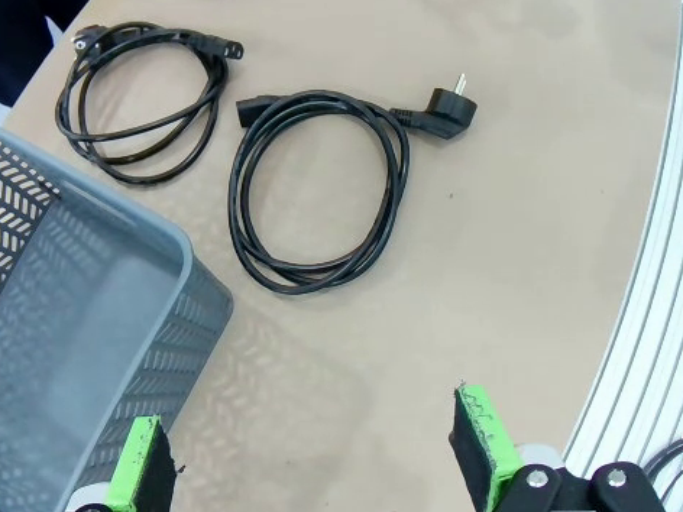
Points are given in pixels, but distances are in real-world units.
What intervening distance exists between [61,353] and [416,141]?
343mm

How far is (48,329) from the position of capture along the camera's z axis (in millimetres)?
394

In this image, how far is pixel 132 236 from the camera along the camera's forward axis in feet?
1.309

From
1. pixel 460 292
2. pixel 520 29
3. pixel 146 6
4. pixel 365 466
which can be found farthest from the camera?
pixel 146 6

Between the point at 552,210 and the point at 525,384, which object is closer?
the point at 525,384

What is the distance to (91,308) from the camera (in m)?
0.397

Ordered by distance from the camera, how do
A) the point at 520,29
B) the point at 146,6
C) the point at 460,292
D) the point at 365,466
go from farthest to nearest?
the point at 146,6
the point at 520,29
the point at 460,292
the point at 365,466

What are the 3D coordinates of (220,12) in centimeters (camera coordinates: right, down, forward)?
(-11.5, -23.8, 46.3)

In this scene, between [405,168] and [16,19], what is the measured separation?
74.3 centimetres

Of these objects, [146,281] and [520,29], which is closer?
[146,281]

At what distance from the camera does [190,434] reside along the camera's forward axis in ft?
1.219

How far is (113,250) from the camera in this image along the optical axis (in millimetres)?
406

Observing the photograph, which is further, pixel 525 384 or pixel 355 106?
pixel 355 106

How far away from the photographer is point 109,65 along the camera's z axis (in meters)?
0.458

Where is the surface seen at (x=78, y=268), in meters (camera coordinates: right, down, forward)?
(-0.221, 0.011, 0.405)

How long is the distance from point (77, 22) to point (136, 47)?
10.5 centimetres

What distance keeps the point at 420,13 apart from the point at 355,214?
207mm

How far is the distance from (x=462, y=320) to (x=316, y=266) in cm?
11.6

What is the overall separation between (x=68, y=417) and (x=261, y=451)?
0.165 meters

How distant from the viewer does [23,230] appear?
0.402 meters

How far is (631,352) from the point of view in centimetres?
50.5

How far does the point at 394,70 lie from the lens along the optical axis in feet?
1.424

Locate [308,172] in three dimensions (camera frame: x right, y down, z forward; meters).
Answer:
(-0.026, -0.067, 0.415)
